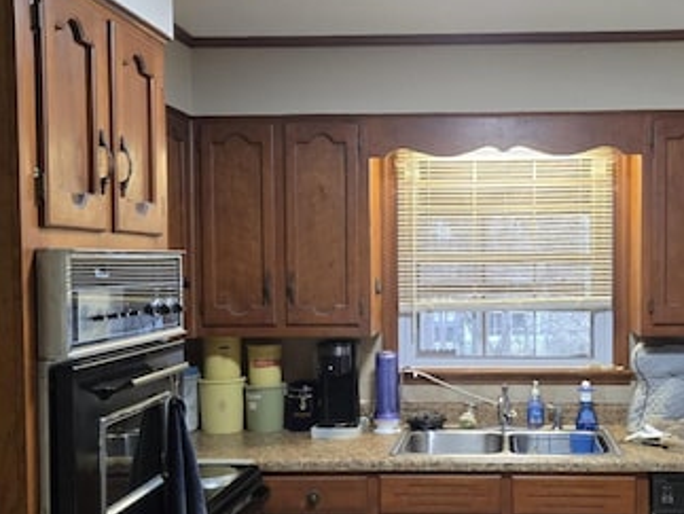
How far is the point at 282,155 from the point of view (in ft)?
11.6

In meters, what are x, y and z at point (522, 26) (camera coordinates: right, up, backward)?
(0.66, 0.84, -3.24)

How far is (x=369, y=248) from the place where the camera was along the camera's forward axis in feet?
11.4

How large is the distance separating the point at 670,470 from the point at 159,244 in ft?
5.94

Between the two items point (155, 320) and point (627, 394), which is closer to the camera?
point (155, 320)

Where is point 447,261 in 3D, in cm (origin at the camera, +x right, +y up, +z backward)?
(46, -2, -381)

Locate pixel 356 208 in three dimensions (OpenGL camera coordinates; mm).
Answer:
(64, 186, -3474)

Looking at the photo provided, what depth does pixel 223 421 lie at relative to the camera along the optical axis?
144 inches

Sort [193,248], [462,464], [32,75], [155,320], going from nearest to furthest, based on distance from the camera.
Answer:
[32,75], [155,320], [462,464], [193,248]

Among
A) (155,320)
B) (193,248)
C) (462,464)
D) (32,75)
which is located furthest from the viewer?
(193,248)

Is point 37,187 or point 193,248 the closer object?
point 37,187

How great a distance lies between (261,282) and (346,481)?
0.88 meters

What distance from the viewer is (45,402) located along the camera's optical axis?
1.65m

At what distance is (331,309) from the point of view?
11.5ft

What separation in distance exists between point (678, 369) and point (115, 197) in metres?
2.32

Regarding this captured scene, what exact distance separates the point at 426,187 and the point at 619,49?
99cm

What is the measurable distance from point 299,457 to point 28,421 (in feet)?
5.29

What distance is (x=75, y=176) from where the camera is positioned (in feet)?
6.04

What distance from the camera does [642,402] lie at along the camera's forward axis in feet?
11.1

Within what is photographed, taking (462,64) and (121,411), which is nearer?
(121,411)

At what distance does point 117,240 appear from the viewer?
2.05 metres

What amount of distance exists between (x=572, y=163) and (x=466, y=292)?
28.0 inches

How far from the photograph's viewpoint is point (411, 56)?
346 centimetres
